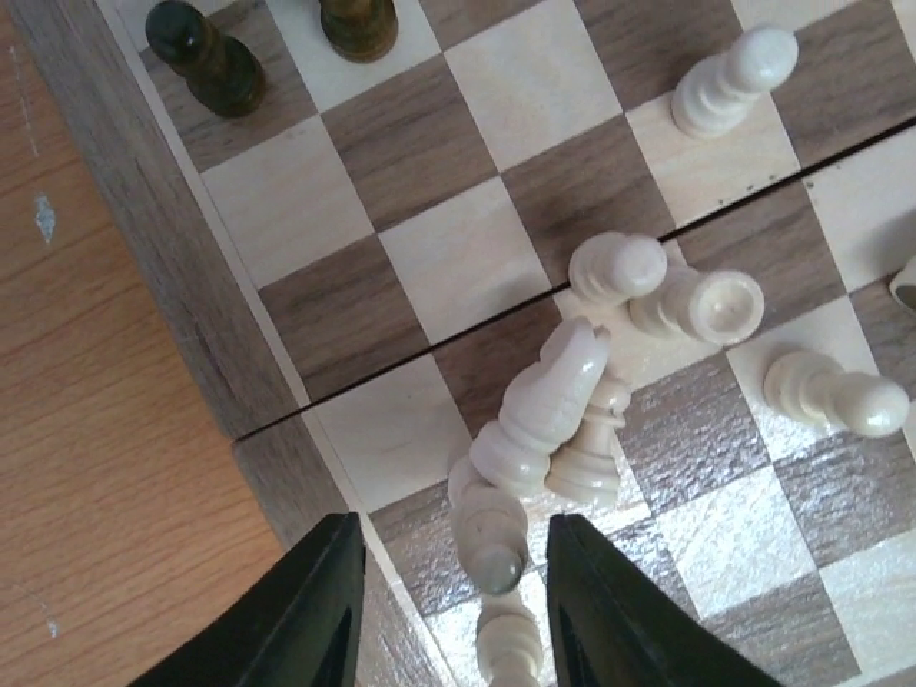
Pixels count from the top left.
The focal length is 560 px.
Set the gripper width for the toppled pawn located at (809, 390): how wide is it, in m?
Side to side, the width of the toppled pawn located at (809, 390) is about 0.012 metres.
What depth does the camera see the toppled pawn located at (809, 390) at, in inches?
The toppled pawn located at (809, 390) is at a depth of 4.6 inches.
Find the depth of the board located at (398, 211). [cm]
The depth of the board located at (398, 211) is 12.6 centimetres.
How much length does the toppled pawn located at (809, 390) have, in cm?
Along its longest axis, the toppled pawn located at (809, 390) measures 2.8 centimetres.
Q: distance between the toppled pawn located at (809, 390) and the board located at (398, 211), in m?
The distance from the toppled pawn located at (809, 390) to the board located at (398, 211) is 0.097 metres.
